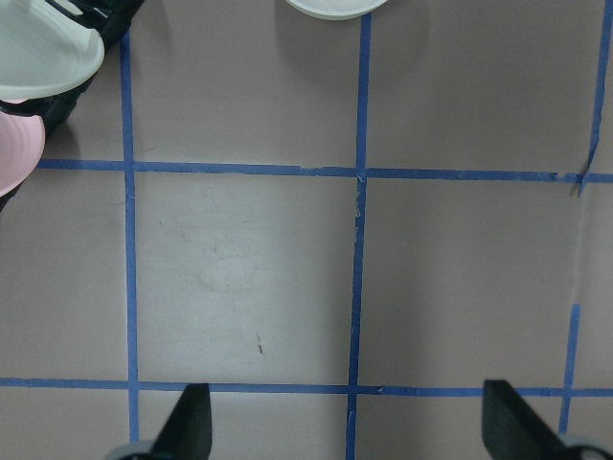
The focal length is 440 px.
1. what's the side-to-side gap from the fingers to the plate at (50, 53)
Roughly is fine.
left: 23 centimeters
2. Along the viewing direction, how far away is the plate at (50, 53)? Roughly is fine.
38 centimeters
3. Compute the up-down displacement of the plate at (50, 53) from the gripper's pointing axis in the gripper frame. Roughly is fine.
up: 19 centimeters
